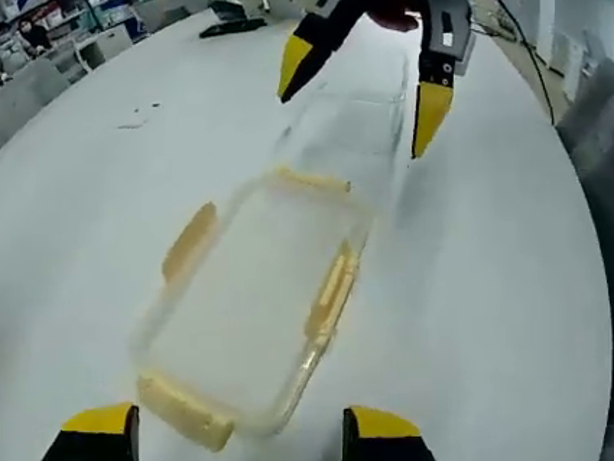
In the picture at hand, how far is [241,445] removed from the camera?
13.0 centimetres

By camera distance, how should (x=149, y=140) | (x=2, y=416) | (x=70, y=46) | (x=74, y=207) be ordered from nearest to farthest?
1. (x=2, y=416)
2. (x=74, y=207)
3. (x=149, y=140)
4. (x=70, y=46)

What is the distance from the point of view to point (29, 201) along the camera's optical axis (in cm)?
29.2

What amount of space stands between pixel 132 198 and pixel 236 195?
4.31 inches

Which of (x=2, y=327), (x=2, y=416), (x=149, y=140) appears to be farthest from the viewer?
(x=149, y=140)

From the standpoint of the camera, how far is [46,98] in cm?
64.3

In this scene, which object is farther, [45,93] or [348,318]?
[45,93]

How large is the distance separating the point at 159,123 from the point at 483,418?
44.4 cm

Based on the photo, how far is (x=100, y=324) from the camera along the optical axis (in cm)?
17.7

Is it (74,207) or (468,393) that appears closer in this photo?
(468,393)

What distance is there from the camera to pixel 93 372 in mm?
154

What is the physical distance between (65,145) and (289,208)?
16.74 inches

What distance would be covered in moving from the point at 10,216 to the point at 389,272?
47.8 centimetres

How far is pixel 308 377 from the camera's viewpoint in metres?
0.155

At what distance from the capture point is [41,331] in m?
0.171

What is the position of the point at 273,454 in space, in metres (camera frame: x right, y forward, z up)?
(-0.012, 0.127, -0.115)

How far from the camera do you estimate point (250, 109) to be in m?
0.343

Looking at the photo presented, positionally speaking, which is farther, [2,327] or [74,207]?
[74,207]

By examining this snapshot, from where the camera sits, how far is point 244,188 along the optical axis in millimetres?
251

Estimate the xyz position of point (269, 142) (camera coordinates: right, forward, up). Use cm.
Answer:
(-3.4, 29.3, 8.8)

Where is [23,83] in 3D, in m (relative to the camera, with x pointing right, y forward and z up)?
(-0.823, 0.557, 0.515)

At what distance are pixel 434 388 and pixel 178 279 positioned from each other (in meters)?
0.181

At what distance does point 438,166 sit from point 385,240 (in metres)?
0.106
